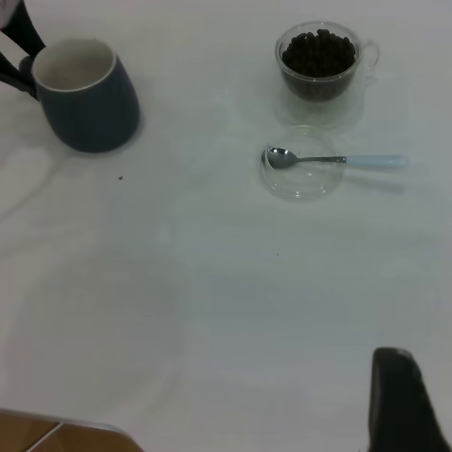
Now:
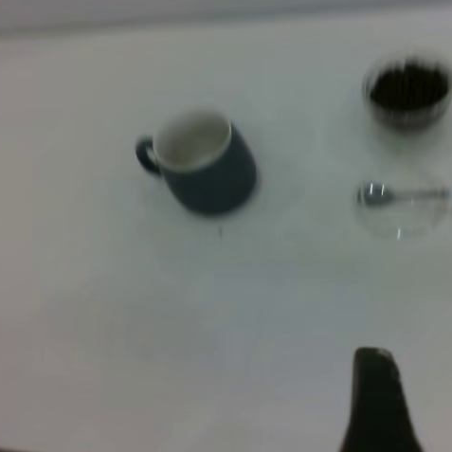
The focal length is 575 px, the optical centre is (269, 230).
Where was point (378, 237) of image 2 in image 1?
[278, 196]
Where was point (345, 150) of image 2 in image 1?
[253, 113]
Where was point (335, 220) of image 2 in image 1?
[239, 177]
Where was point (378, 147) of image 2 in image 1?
[285, 114]
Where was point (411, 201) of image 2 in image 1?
[312, 166]
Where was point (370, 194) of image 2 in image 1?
[274, 154]
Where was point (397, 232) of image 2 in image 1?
[296, 193]
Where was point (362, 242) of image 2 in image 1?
[262, 199]
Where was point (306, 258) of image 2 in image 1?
[207, 210]
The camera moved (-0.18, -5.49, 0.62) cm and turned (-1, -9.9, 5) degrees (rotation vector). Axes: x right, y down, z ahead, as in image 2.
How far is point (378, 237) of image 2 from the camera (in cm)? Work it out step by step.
In image 1: (278, 196)
Lens distortion: small
Without the rotation = (278, 196) rotated by (1, 9.9, -5) degrees = (375, 180)
Disparity in y = 180 − 237 = -57 px
Pixels from centre = 180 − 230 = -50 px
Depth = (focal length × move down − pixels from centre × move ahead) ÷ disparity = (575 × (-5.49) − (-50) × 0.62) ÷ (-57) = (-3156.75 − (-31)) ÷ (-57) = -3125.75 ÷ (-57) = 54.8 cm
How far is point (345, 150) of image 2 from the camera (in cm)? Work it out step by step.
In image 1: (253, 113)
Lens distortion: small
Without the rotation = (253, 113) rotated by (1, 9.9, -5) degrees = (342, 99)
Disparity in y = 99 − 150 = -51 px
Pixels from centre = 99 − 230 = -131 px
Depth = (focal length × move down − pixels from centre × move ahead) ÷ disparity = (575 × (-5.49) − (-131) × 0.62) ÷ (-51) = (-3156.75 − (-81.22)) ÷ (-51) = -3075.53 ÷ (-51) = 60.3 cm
